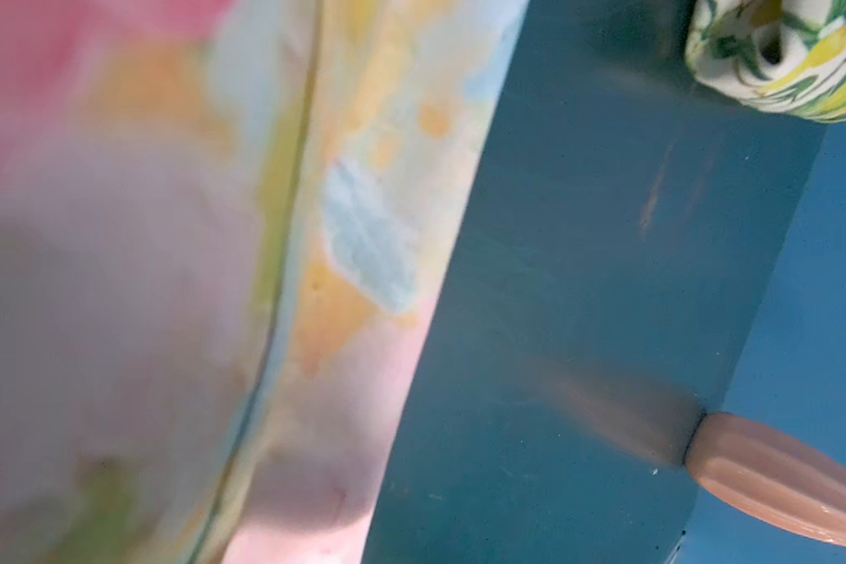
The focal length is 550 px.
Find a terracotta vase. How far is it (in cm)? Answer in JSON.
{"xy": [747, 465], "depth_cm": 37.6}
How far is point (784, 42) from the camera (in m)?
0.136
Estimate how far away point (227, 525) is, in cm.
8.5
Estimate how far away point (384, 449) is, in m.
0.110
